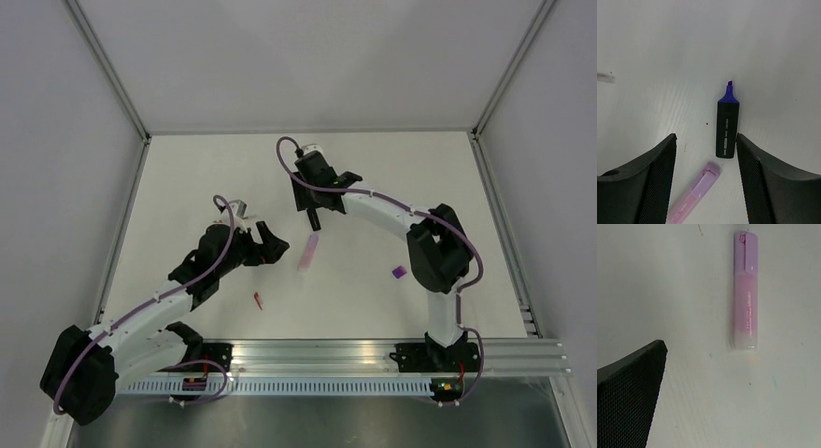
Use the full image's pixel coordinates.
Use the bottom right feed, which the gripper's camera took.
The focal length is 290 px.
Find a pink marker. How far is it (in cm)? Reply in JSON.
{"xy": [745, 289], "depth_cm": 27.9}
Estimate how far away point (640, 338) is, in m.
0.231
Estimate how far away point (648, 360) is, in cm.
12.4
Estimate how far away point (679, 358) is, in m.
0.247
